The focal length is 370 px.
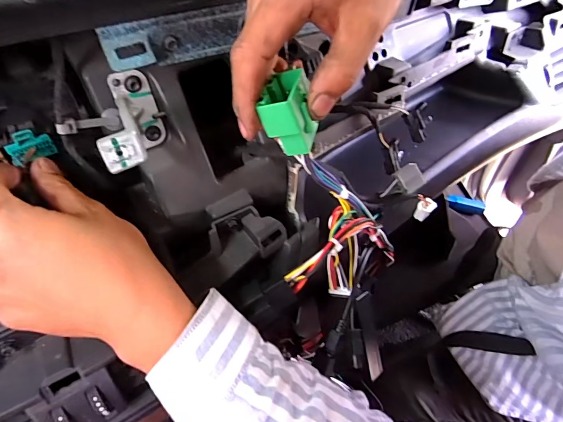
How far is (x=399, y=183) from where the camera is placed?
34.4cm

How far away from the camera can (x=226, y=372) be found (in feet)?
0.694

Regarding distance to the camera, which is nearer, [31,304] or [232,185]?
[31,304]

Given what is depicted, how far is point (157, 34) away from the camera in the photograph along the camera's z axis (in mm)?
242

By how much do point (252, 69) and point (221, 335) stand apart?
0.504ft

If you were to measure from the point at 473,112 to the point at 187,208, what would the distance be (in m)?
0.349

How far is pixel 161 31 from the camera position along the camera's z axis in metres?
0.243

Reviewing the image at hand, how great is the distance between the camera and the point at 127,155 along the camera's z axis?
0.222 m

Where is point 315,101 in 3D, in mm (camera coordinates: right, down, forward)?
(19, -63, 212)

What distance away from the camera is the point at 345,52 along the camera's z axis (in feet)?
0.661

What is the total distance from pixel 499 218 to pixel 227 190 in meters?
1.003

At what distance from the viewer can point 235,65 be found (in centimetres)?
19.5

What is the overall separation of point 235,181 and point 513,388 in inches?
17.30

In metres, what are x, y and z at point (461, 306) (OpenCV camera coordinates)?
(0.255, 0.136, 0.524)

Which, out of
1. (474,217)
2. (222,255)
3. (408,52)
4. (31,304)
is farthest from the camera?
(474,217)

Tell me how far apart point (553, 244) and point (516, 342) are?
176 millimetres

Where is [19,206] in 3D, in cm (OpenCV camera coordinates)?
(-14.5, -0.2, 20.5)

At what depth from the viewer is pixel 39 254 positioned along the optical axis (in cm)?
19.9

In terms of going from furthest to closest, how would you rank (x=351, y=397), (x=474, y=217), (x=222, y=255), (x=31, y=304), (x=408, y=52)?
(x=474, y=217) → (x=408, y=52) → (x=222, y=255) → (x=351, y=397) → (x=31, y=304)

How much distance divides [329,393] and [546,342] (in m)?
0.191

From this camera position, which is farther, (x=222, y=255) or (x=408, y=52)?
(x=408, y=52)

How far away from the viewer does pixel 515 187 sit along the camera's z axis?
98.5 centimetres

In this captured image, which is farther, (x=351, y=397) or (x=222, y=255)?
(x=222, y=255)
